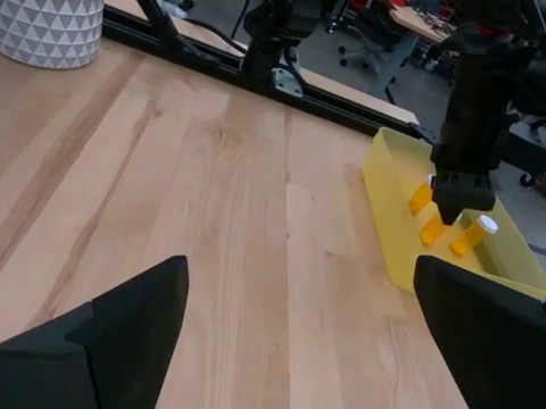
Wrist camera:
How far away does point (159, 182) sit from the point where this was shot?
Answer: 15.5 in
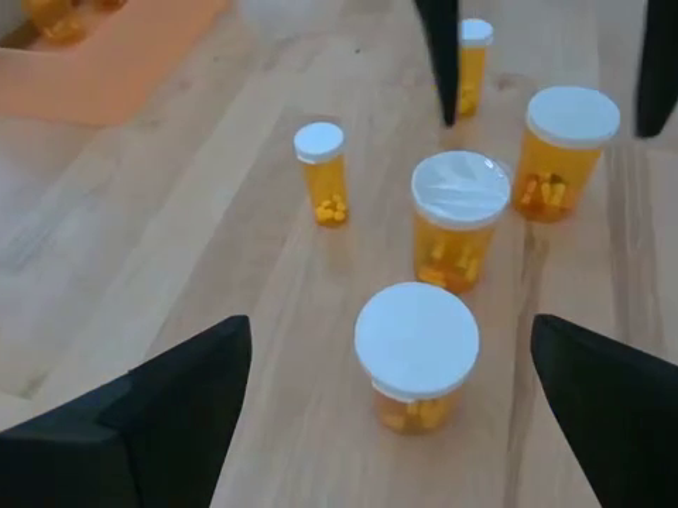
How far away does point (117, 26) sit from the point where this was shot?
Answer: 13.5 in
